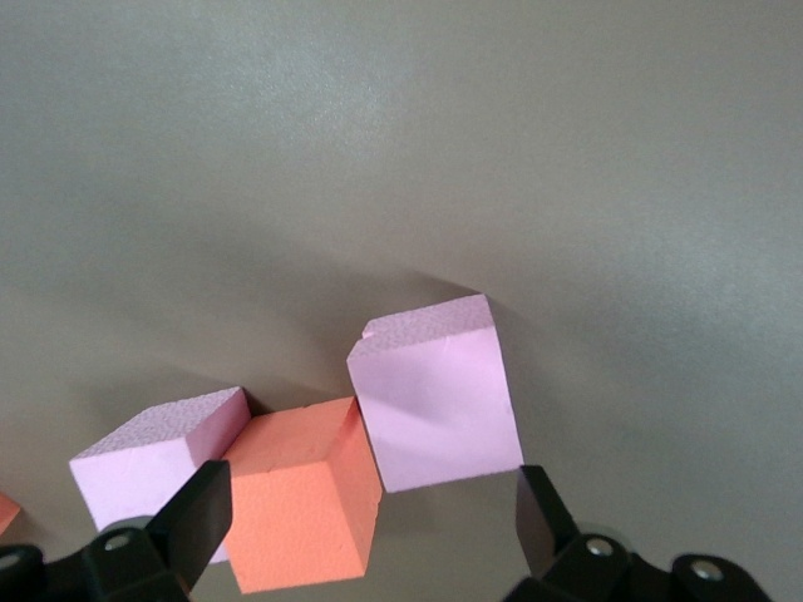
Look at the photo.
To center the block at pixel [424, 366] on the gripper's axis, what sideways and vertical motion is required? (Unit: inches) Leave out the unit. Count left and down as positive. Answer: (-0.7, -1.4)
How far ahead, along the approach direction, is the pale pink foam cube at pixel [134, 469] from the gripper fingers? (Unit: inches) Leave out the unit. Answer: 1.9
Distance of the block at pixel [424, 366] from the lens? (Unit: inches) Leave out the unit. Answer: 7.5
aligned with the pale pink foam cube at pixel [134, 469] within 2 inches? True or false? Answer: false
